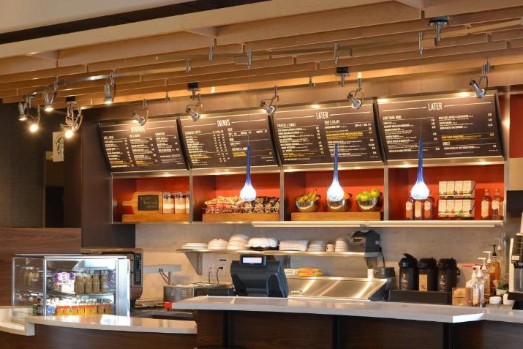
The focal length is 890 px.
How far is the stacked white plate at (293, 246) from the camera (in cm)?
782.8
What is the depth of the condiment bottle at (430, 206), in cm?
720.3
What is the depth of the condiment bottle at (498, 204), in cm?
685.2
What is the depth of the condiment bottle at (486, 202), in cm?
693.4
